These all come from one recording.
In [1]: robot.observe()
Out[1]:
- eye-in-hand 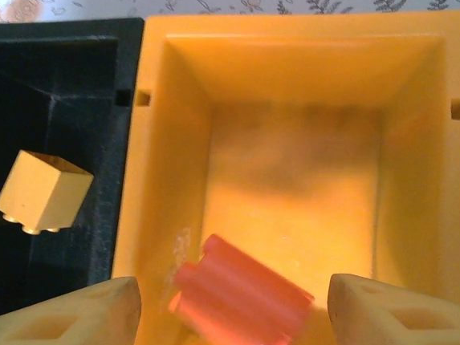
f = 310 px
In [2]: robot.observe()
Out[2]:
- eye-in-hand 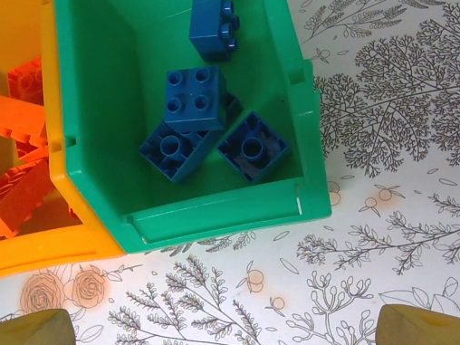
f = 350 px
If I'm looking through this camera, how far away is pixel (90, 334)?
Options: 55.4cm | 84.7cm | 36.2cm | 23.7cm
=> 23.7cm
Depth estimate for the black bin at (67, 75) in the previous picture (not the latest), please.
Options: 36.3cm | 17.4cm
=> 17.4cm
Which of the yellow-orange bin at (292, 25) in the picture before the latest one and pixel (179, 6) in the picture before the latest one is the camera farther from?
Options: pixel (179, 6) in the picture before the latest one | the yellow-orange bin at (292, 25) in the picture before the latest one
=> pixel (179, 6) in the picture before the latest one
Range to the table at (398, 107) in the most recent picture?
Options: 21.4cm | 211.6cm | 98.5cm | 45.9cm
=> 21.4cm
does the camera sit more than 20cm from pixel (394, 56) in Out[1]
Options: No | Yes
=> No
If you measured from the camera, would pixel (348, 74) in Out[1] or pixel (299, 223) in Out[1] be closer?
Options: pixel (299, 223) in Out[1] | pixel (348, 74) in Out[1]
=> pixel (348, 74) in Out[1]
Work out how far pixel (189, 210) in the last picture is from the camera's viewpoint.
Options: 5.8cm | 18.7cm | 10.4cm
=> 18.7cm
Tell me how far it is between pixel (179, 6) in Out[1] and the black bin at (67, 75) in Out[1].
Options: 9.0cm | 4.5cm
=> 9.0cm
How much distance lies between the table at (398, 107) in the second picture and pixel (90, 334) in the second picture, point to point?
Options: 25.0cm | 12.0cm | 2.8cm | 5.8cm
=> 25.0cm
